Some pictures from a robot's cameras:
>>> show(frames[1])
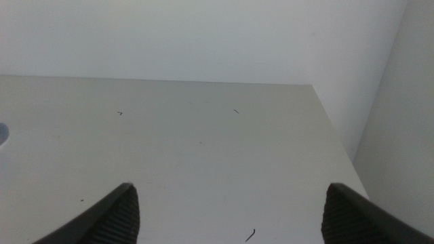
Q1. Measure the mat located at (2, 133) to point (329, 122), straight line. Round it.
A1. 54 centimeters

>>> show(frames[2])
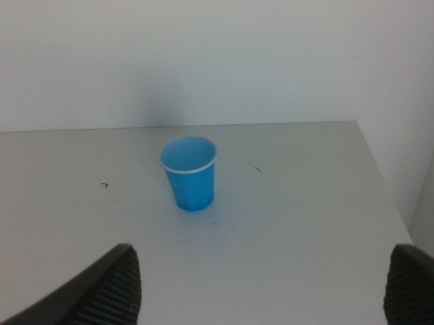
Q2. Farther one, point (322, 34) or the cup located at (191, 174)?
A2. point (322, 34)

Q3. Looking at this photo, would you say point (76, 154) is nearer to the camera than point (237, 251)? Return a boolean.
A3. false

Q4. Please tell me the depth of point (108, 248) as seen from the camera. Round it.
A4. 49 centimeters

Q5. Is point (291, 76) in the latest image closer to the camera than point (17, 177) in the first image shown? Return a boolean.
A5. false

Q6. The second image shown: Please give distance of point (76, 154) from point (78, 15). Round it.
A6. 20 centimeters

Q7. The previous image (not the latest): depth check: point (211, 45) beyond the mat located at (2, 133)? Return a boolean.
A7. true

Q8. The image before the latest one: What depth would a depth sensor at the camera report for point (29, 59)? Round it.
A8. 66 centimeters

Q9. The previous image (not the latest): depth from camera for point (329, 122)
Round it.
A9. 56 centimeters

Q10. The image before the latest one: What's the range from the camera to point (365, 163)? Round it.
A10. 73 centimeters

